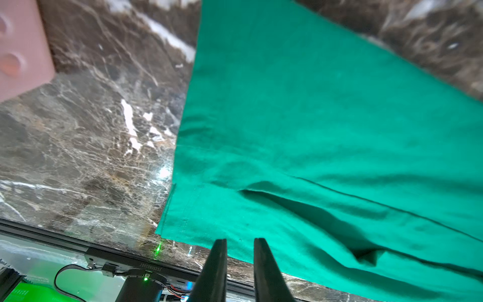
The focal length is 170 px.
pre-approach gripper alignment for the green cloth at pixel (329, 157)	Right by 0.059 m / up by 0.034 m.
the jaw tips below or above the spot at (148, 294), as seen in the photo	Above.
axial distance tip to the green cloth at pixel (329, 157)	0.035 m.
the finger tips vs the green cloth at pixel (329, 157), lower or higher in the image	Lower.
